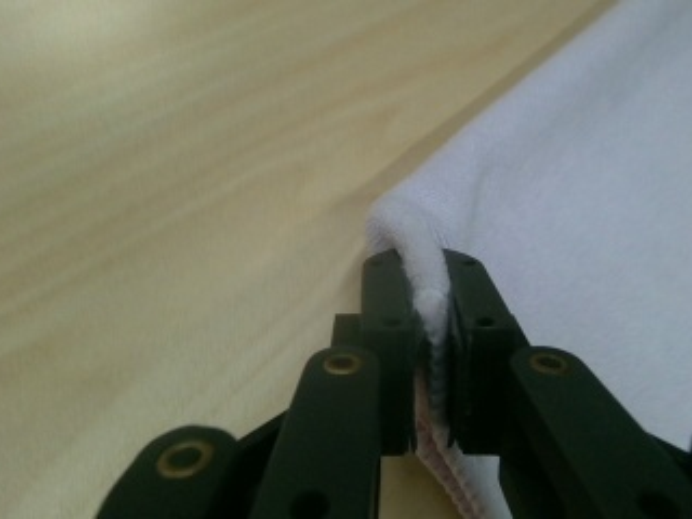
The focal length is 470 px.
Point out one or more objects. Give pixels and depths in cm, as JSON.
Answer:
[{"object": "cloth", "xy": [671, 195], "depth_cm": 16.1}]

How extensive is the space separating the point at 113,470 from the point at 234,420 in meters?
0.03

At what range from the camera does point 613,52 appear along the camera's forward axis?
0.18 metres

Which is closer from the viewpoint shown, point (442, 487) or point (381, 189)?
point (442, 487)

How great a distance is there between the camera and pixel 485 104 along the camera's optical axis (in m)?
0.16

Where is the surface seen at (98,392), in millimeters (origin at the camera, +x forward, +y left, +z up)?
(103, 53, -29)

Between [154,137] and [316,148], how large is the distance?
45 millimetres

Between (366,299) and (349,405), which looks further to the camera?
(366,299)

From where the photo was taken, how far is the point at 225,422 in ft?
0.34

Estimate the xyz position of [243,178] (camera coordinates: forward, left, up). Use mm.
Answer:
(132, 28, 23)

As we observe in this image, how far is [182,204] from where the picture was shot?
0.13m

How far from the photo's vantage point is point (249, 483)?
0.06m

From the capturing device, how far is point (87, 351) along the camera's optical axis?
4.19 inches

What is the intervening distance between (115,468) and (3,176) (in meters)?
0.08

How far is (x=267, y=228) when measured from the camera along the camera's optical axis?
0.13 meters

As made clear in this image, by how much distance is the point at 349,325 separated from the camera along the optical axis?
8.4 centimetres

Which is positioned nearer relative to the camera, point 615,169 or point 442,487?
point 442,487

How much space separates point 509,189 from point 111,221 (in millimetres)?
111
